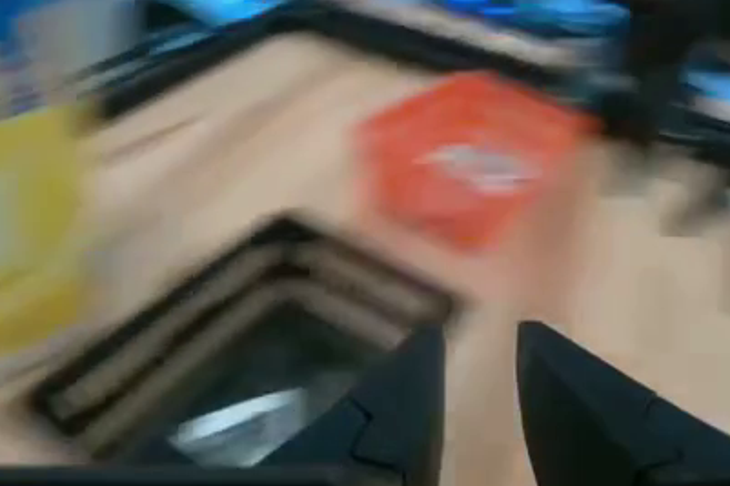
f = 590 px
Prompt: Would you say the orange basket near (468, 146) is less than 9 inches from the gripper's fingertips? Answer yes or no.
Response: no

